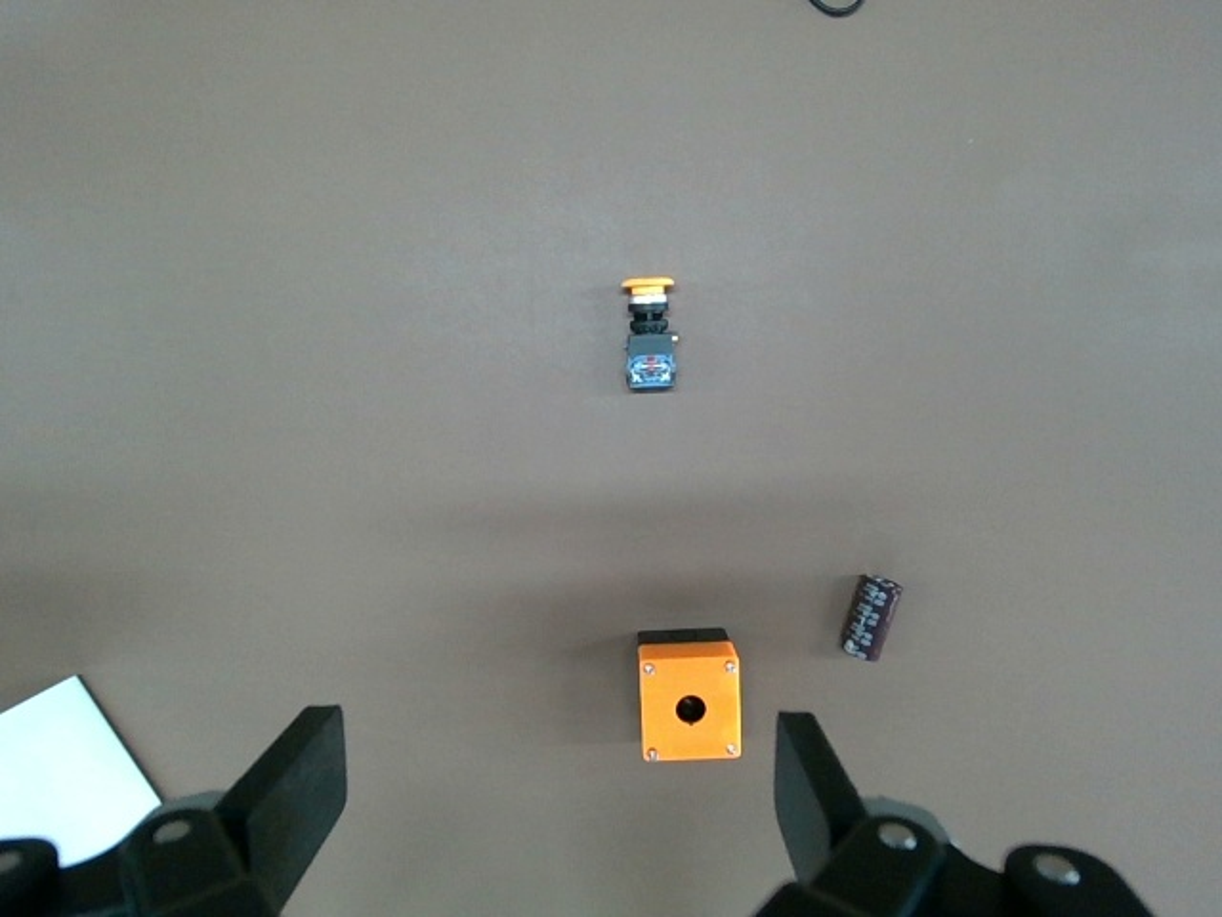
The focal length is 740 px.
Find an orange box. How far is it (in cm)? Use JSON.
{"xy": [690, 673], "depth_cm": 53.4}
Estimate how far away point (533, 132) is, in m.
0.547
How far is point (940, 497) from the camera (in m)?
0.580
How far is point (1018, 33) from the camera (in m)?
0.538
